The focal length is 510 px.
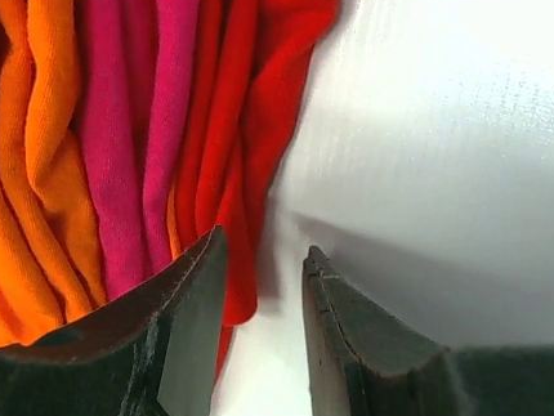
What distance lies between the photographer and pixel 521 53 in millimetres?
102

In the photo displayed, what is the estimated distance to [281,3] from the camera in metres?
0.129

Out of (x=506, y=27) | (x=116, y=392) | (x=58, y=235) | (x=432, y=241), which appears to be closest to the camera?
(x=116, y=392)

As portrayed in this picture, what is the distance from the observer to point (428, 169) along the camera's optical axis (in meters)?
0.123

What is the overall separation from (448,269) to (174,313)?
0.223ft

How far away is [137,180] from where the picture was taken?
0.149 metres

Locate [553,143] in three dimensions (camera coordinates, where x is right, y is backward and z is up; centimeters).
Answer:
(5.6, -10.1, 1.3)

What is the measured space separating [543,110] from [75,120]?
11.2 centimetres

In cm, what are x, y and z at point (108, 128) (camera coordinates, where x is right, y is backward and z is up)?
(-4.5, -13.4, 2.1)

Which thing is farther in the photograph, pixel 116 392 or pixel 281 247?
pixel 281 247

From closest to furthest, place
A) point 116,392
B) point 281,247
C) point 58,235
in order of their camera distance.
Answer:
1. point 116,392
2. point 58,235
3. point 281,247

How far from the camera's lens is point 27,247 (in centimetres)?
14.8

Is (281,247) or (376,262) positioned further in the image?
(281,247)

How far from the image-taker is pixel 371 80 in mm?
130

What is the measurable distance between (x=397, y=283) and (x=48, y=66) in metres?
0.103

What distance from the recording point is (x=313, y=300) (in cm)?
10.5

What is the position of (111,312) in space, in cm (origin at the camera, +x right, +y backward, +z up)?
(-3.1, -9.5, -2.0)

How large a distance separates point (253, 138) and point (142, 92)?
3.5 cm

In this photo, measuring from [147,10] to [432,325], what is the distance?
10.8 centimetres

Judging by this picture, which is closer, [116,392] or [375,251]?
[116,392]

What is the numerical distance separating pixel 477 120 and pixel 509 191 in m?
0.017

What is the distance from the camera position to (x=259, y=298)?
0.184 meters

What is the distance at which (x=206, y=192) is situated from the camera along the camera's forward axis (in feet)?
0.502
